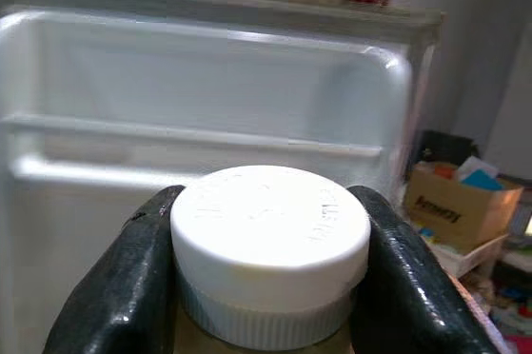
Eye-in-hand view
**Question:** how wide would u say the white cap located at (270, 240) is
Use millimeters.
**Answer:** Maybe 33 millimeters.

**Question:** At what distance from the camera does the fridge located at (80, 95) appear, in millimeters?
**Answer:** Somewhere near 358 millimeters.

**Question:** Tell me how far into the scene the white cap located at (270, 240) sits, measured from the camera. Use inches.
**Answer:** It's roughly 2.5 inches from the lens.

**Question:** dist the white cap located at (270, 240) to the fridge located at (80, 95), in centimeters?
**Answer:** They're about 34.1 centimeters apart.

